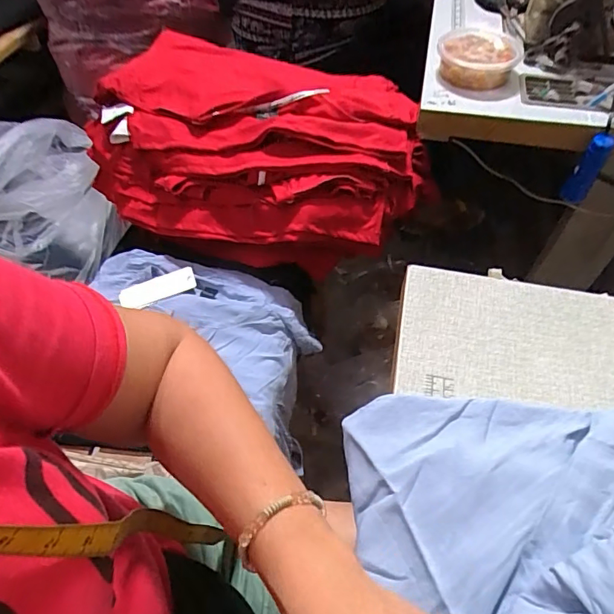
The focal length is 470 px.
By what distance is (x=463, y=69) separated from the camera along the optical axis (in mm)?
650

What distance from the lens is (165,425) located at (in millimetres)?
301

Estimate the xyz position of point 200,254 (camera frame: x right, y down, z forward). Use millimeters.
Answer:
(-188, -92, 833)

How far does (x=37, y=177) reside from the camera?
3.727 ft

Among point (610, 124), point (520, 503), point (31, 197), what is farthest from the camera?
point (31, 197)

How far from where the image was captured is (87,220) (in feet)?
3.88

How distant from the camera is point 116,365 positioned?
28.4cm

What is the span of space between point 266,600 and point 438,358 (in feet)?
0.94

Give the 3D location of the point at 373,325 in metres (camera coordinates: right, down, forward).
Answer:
(0.170, 0.047, 1.213)

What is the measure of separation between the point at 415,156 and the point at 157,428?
64.2 centimetres

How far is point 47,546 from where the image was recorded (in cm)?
22.2

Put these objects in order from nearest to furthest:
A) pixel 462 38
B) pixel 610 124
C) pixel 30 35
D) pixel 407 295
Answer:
pixel 407 295 → pixel 610 124 → pixel 462 38 → pixel 30 35

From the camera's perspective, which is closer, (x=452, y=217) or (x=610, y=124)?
(x=610, y=124)

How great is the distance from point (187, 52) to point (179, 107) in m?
0.13

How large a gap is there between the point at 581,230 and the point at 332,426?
2.210ft

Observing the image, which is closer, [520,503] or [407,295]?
[520,503]

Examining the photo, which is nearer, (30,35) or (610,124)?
(610,124)

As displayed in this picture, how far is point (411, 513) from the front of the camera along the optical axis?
308 mm

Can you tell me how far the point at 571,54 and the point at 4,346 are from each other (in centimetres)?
83.5

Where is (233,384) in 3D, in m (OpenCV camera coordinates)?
(-0.052, 0.055, 0.336)

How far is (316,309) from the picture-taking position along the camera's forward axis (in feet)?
3.31

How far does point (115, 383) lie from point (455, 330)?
279 mm

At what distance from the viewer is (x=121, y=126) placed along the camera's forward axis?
756mm
